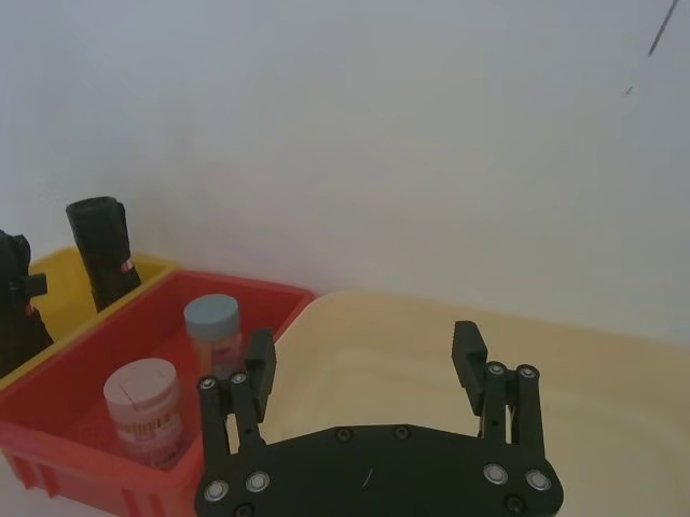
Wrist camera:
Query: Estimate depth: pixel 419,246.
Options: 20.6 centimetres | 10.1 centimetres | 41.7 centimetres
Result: 41.7 centimetres
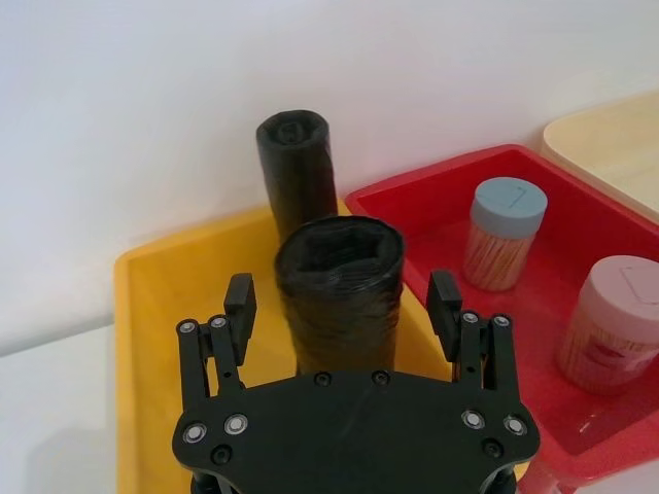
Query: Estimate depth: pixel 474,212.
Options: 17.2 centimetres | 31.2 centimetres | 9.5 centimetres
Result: 31.2 centimetres
